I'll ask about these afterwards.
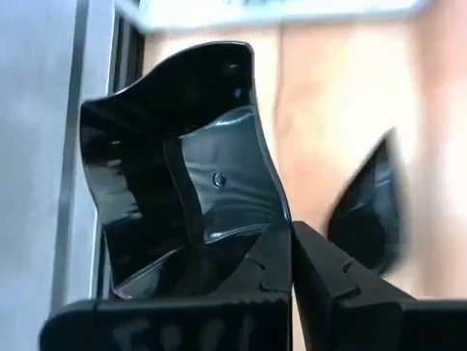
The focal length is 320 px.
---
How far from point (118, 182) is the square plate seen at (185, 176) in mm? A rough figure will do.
Roughly 28 millimeters.

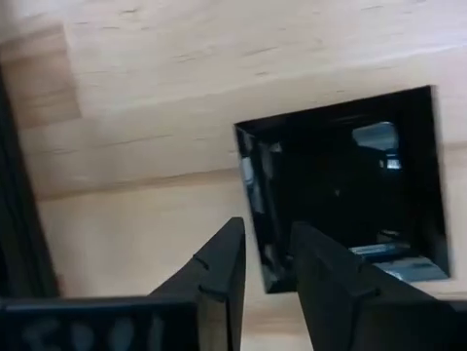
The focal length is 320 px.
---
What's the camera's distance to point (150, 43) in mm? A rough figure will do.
Roughly 126 millimeters.

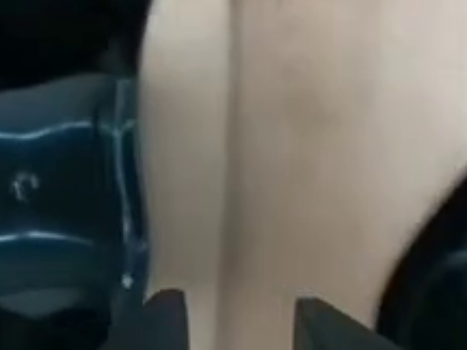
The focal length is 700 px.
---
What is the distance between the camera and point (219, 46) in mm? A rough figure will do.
Roughly 169 millimeters.

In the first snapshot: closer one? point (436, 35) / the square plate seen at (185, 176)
The square plate seen at (185, 176).

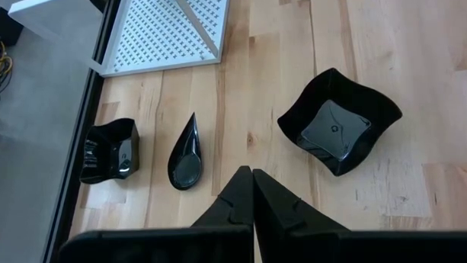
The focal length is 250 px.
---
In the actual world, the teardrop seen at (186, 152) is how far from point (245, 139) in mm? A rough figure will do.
Roughly 78 millimeters.

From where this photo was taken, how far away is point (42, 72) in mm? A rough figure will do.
Roughly 2161 millimeters.

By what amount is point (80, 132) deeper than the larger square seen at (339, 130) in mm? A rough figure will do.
Roughly 130 millimeters.

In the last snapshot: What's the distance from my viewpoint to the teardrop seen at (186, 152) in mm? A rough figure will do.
Roughly 315 millimeters.

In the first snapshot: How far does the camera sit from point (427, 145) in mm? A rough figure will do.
Roughly 192 millimeters.

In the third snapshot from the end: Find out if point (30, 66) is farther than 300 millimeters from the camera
No.

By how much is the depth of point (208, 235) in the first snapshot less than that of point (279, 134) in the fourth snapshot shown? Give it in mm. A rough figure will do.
155 millimeters.

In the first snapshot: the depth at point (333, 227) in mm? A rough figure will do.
Roughly 200 millimeters.

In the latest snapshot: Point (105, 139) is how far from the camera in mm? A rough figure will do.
Roughly 364 millimeters.

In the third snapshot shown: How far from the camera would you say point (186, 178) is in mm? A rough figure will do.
Roughly 167 millimeters.

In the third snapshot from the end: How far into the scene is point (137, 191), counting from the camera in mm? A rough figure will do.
Roughly 140 millimeters.

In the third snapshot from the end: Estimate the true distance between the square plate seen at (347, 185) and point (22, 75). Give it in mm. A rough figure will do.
Roughly 147 millimeters.

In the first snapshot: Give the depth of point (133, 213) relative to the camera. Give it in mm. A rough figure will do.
Roughly 140 millimeters.

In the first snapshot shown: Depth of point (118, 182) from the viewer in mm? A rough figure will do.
Roughly 141 millimeters.

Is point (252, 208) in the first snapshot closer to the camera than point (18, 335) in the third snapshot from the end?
No.

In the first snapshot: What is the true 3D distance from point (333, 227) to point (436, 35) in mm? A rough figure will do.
Roughly 144 millimeters.

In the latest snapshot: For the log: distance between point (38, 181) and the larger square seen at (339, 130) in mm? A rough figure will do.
Roughly 2131 millimeters.

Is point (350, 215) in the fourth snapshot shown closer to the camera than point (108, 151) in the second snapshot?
No.

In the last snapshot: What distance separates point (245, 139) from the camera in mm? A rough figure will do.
Roughly 307 millimeters.

